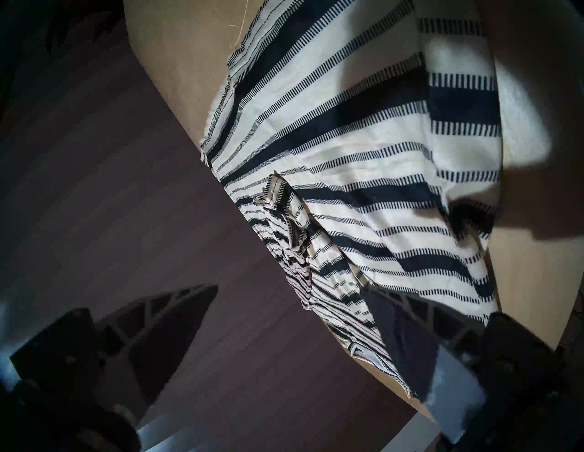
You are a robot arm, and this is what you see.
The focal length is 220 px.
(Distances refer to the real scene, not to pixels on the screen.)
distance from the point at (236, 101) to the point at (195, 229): 0.928 metres.
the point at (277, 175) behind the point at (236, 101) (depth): 0.075 metres.
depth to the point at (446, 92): 0.068 metres.
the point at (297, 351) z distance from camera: 1.408 metres.
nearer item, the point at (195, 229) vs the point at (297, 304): The point at (195, 229).
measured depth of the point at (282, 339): 1.342 metres.
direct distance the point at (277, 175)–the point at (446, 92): 0.203 metres.
